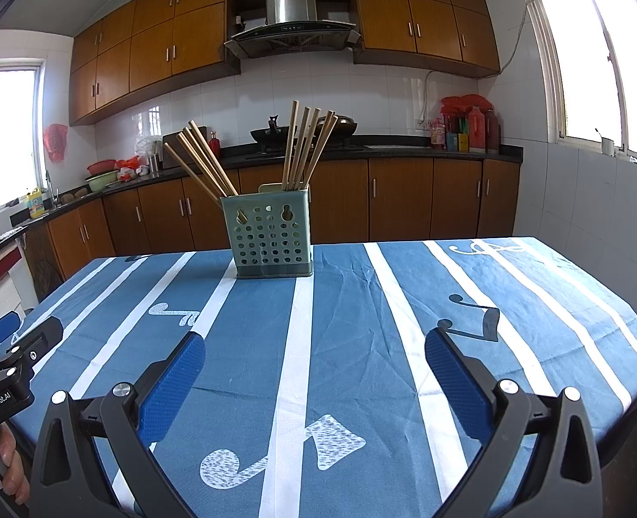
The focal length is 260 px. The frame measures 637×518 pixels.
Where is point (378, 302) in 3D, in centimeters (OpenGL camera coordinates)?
(8.3, -6.0, -35.7)

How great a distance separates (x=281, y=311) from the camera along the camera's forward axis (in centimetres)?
35.3

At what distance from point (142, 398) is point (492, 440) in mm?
102

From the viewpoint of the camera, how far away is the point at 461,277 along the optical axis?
1.327 feet

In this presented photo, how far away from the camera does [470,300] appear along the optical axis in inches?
13.38

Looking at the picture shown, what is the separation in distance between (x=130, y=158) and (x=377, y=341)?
2620mm

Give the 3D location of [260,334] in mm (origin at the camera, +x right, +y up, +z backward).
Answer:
(-71, -92, -310)

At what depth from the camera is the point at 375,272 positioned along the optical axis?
43.8 cm

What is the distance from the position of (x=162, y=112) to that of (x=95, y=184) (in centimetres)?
86.8

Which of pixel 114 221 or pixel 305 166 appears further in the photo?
pixel 114 221

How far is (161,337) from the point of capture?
0.298 meters

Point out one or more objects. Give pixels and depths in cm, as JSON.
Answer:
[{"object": "pale green perforated utensil holder", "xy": [270, 234], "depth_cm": 40.5}]

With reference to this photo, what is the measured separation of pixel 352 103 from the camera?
178.5 cm

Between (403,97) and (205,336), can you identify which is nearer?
(205,336)

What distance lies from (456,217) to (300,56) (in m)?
1.674

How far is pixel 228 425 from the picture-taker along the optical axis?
7.57 inches

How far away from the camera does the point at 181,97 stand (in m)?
1.700

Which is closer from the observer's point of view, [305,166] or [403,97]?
[305,166]
